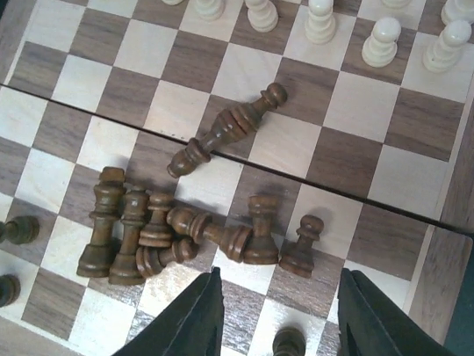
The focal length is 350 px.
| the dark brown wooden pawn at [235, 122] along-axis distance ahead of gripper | 3.3 inches |
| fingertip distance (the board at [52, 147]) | 6.5 inches |
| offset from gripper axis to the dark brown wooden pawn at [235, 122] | left by 0.8 inches; up by 0.8 inches |
